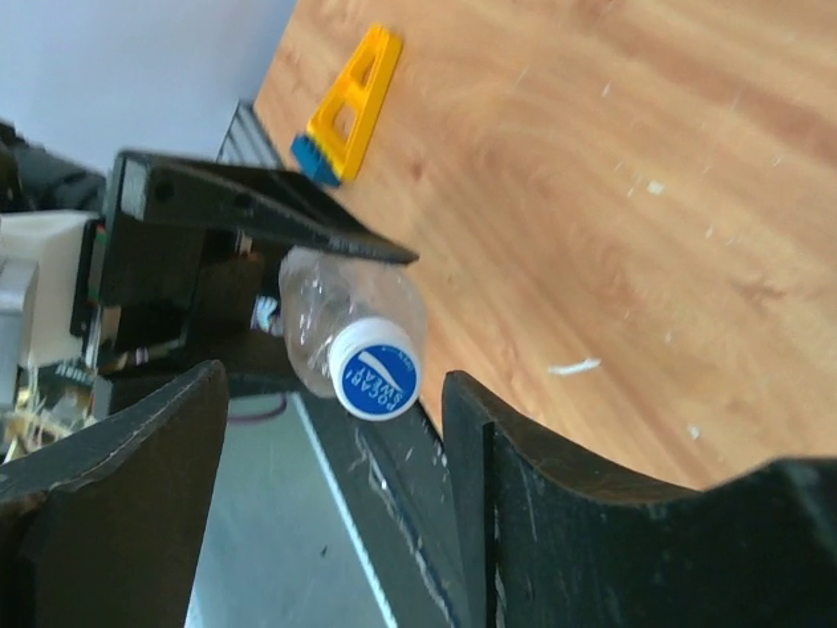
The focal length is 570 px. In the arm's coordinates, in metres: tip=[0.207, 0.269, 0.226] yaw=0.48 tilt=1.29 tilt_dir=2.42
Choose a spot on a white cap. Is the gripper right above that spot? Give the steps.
White cap: at (374, 359)
Where the gripper would land: (686, 404)
Offset right in the picture ≈ -0.018 m
Offset up in the picture ≈ 0.009 m
Picture right, in the arm's axes = (cos(yaw), sin(yaw)) = (cos(0.48), sin(0.48)) = (0.887, 0.462)
Picture up, in the arm's axes = (-sin(yaw), cos(yaw)) = (-0.462, 0.887)
Move = offset right × picture right + offset up × picture up = -0.018 × (0.887, 0.462) + 0.009 × (-0.462, 0.887) = (-0.020, 0.000) m
Target = tip + move = (0.207, 0.269) + (-0.020, 0.000) = (0.187, 0.269) m
Distance to move = √((-0.020)² + 0.000²) = 0.02000 m
Lined up (within 0.02 m)? 0.02000 ≥ 0.02, so no
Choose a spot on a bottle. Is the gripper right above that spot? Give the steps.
Bottle: at (354, 319)
Where the gripper would land: (686, 404)
Offset right in the picture ≈ -0.038 m
Offset up in the picture ≈ 0.027 m
Picture right, in the arm's axes = (cos(yaw), sin(yaw)) = (cos(0.48), sin(0.48)) = (0.887, 0.462)
Picture up, in the arm's axes = (-sin(yaw), cos(yaw)) = (-0.462, 0.887)
Move = offset right × picture right + offset up × picture up = -0.038 × (0.887, 0.462) + 0.027 × (-0.462, 0.887) = (-0.046, 0.006) m
Target = tip + move = (0.207, 0.269) + (-0.046, 0.006) = (0.161, 0.275) m
Distance to move = √((-0.046)² + 0.006²) = 0.046 m
Lined up (within 0.02 m)? 0.046 ≥ 0.02, so no
